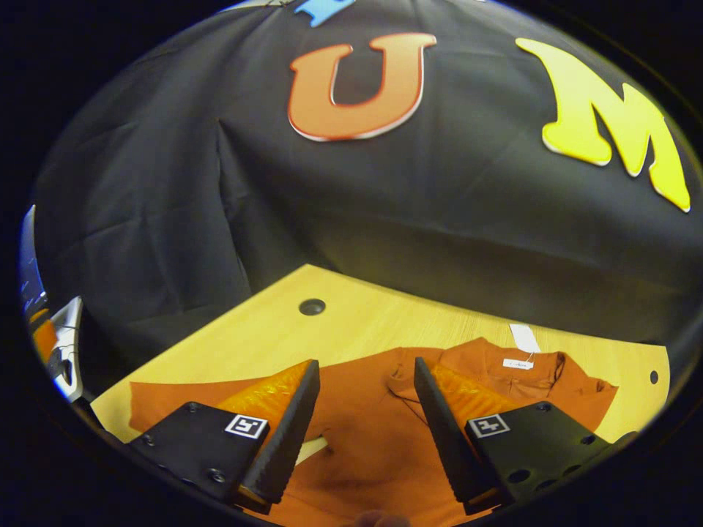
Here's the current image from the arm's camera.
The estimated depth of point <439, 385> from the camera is 10cm.
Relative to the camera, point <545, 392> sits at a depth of 21cm.
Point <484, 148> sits 26cm from the camera.
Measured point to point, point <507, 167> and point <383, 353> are 37cm apart.
